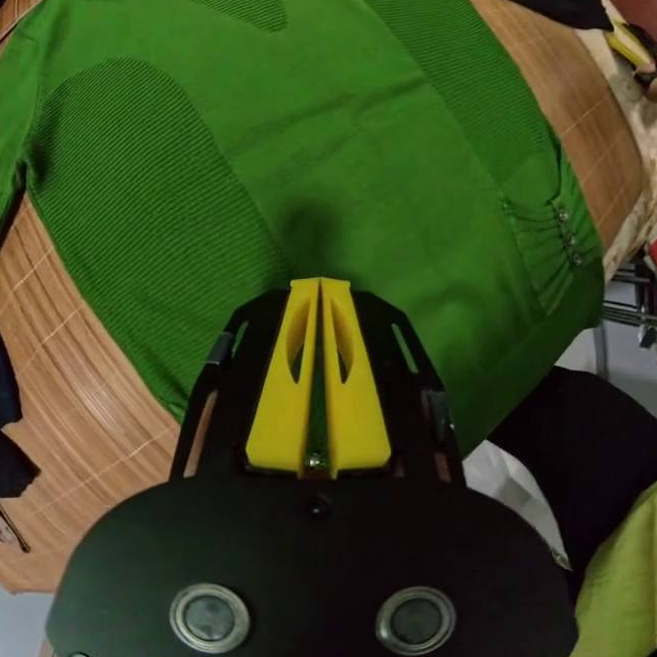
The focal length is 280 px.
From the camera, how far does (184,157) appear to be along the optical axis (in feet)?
0.562

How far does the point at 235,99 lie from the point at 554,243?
13.50 inches

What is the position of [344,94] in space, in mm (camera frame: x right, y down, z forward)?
(15, -185, 177)

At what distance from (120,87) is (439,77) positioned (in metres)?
0.290

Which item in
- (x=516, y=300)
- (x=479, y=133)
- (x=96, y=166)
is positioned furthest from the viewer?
(x=516, y=300)

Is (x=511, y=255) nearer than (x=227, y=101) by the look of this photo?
No

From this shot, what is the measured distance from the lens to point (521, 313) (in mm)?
252

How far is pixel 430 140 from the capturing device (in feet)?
0.653

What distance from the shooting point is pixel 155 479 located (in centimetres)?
22.7

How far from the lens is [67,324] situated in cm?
18.2

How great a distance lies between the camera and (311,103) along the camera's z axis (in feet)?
0.575

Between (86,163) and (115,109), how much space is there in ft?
0.172

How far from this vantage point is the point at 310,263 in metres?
0.206

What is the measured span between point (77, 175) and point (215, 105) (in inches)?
5.13

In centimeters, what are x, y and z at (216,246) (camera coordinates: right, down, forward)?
(-8.2, -5.9, 19.1)

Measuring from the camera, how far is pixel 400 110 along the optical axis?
18.8cm

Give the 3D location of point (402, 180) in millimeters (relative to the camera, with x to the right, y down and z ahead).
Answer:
(61, -116, 203)

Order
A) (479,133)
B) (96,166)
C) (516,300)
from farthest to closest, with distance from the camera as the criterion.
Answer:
(516,300) → (479,133) → (96,166)

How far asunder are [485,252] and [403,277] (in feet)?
0.288

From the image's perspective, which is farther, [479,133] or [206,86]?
[479,133]

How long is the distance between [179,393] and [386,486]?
0.202 metres

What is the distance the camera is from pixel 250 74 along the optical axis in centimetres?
15.9
